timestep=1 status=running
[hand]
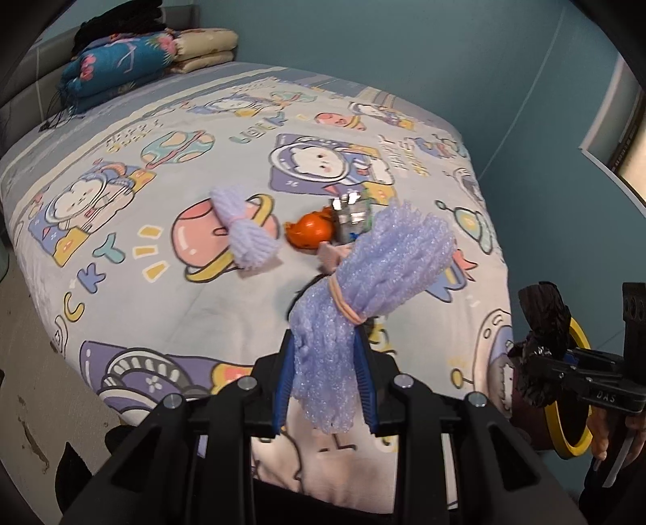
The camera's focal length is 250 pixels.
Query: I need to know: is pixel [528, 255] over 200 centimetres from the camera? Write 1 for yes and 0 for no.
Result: 0
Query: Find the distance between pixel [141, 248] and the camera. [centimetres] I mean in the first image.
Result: Around 26.4 centimetres.
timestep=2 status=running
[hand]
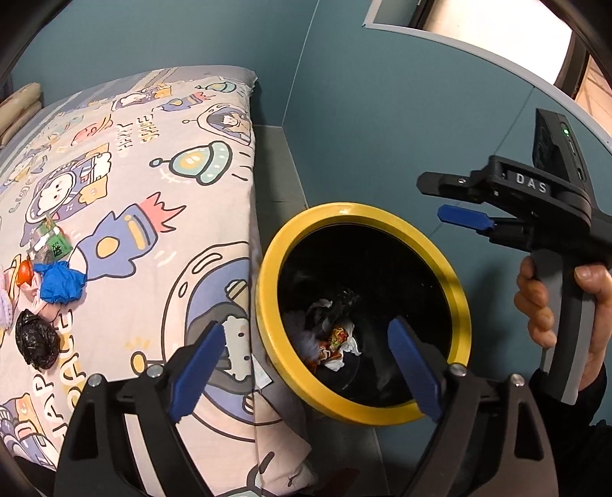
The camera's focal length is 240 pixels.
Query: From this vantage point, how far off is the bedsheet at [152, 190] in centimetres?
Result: 32.7 centimetres.
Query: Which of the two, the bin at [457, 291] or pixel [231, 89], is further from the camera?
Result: Pixel [231, 89] lies farther out.
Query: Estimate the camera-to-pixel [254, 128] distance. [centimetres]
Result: I'd say 148.7 centimetres.
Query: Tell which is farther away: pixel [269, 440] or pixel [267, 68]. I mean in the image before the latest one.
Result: I think pixel [267, 68].
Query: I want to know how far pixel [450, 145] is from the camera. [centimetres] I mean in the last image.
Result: Its depth is about 35.1 centimetres.
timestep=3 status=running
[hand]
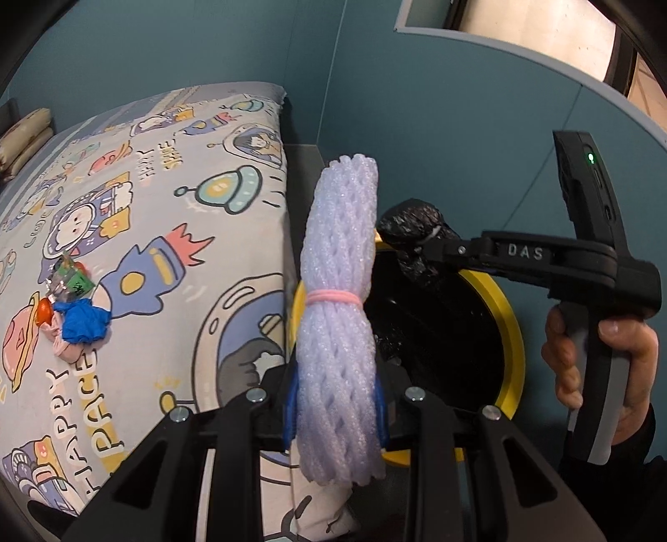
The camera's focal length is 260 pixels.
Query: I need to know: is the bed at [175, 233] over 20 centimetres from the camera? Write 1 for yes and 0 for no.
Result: 1
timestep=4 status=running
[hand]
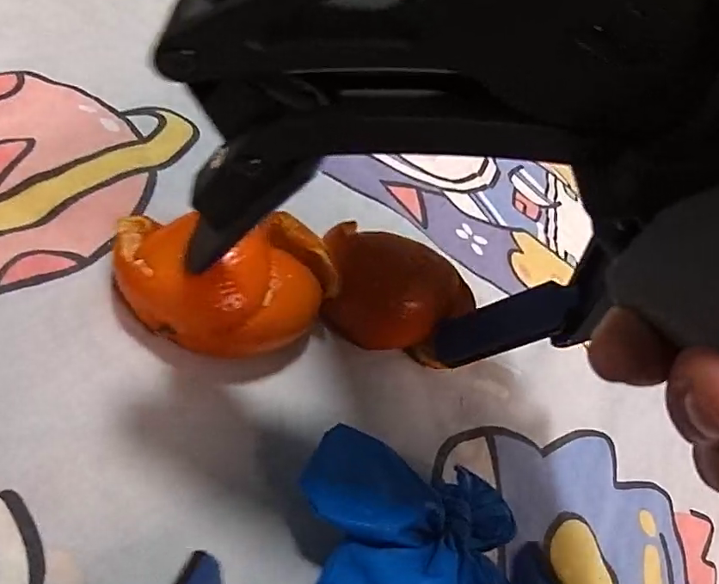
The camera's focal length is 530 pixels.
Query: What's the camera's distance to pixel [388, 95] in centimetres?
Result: 9.3 centimetres.
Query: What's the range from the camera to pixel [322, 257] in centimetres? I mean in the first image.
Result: 29.3 centimetres from the camera.
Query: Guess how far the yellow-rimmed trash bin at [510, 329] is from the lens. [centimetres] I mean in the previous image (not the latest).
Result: It's roughly 25.9 centimetres from the lens.
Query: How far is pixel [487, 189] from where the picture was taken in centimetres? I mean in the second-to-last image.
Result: Close to 38.4 centimetres.
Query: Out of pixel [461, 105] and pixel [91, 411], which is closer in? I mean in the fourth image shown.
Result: Pixel [461, 105] is in front.
